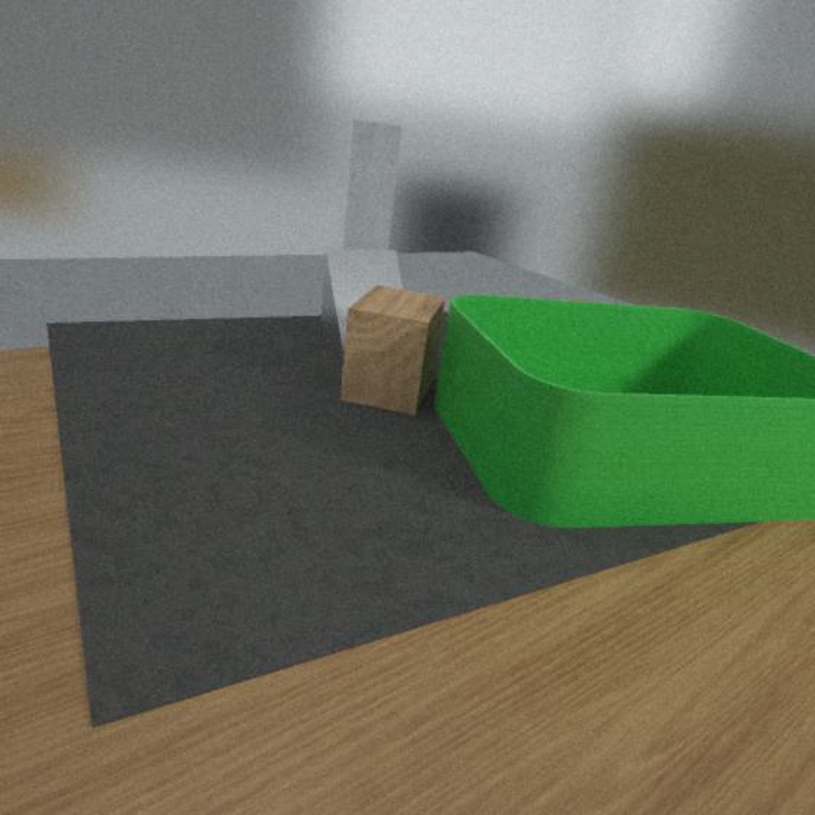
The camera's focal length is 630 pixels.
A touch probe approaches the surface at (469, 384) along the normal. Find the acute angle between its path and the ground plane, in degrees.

around 0°

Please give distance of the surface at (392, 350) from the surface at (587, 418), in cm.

around 16 cm

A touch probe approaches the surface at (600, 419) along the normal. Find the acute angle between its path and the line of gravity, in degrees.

around 90°

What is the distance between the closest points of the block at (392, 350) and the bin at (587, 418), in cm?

around 1 cm

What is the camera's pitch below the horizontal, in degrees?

around 24°

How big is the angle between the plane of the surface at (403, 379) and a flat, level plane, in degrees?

around 90°

